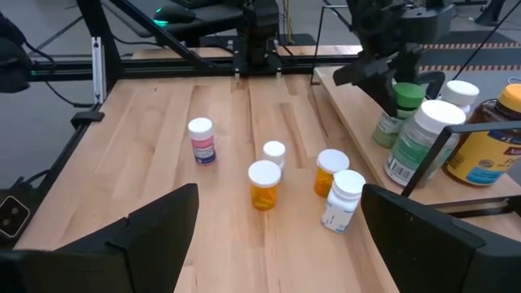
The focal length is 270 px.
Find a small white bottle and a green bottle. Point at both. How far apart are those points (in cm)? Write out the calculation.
Small white bottle: at (344, 194), depth ≈ 32.7 cm
Green bottle: at (409, 93), depth ≈ 38.5 cm
Difference in the image plane ≈ 18.0 cm
Depth difference = 38.5 − 32.7 = 5.8 cm
Straight-line distance = √(difference in the image plane² + depth difference²) = √(18.0² + 5.8²) = 18.9 cm
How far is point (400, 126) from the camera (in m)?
0.414
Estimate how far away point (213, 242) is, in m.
0.360
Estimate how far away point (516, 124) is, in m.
0.267
